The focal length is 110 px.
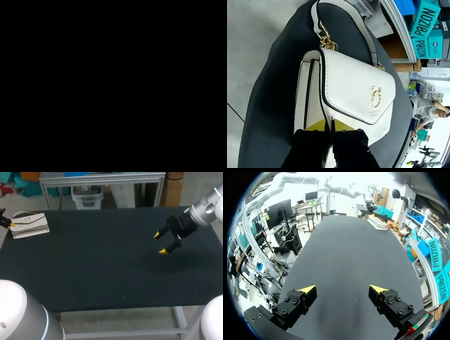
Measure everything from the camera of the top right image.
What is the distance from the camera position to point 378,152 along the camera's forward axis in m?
0.373

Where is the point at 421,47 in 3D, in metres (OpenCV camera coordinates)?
(0.759, -0.320, 0.762)

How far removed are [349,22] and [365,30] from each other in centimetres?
4.3

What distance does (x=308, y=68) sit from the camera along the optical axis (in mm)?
118

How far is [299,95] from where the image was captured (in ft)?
0.417

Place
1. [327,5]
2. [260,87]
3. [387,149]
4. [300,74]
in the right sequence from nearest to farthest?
[260,87] < [300,74] < [327,5] < [387,149]

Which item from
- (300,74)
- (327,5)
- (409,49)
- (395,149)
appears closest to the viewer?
(300,74)

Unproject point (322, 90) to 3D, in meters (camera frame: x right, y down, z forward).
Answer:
(-0.014, 0.006, 0.098)

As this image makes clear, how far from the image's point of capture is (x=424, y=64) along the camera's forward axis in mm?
3167

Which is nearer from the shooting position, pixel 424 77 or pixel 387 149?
pixel 387 149

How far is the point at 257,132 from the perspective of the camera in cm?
9.9

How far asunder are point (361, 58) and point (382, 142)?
0.344 meters

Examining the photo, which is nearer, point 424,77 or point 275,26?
point 275,26

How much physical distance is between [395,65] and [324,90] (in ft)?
4.213

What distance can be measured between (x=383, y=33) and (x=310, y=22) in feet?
4.077

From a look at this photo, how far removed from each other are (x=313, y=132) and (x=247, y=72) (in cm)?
78.5

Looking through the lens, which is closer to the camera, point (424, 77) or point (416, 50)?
point (416, 50)

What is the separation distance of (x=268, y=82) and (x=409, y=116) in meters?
1.032

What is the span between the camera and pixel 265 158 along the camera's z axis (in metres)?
0.104

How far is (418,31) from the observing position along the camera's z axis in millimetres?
587

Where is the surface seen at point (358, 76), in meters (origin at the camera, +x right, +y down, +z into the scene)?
(0.024, -0.008, 0.128)

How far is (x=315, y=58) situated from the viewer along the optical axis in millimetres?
111

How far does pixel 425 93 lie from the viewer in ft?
11.442
